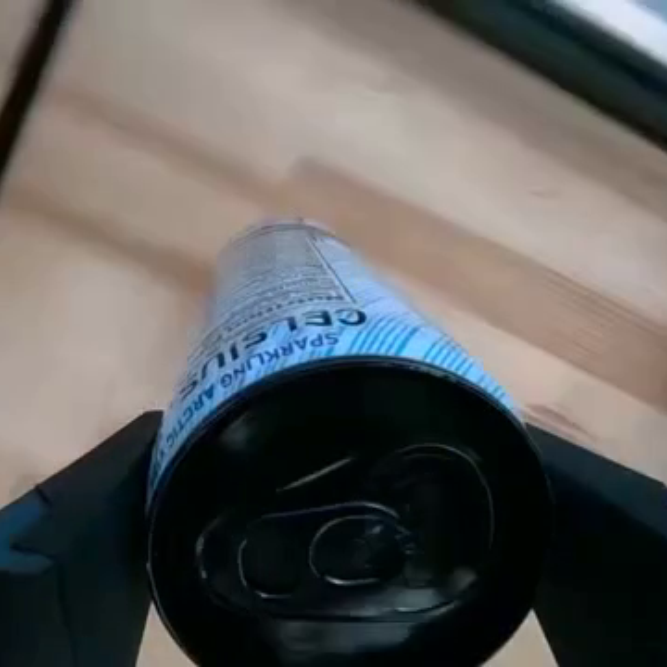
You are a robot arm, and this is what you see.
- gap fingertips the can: 3.1 cm
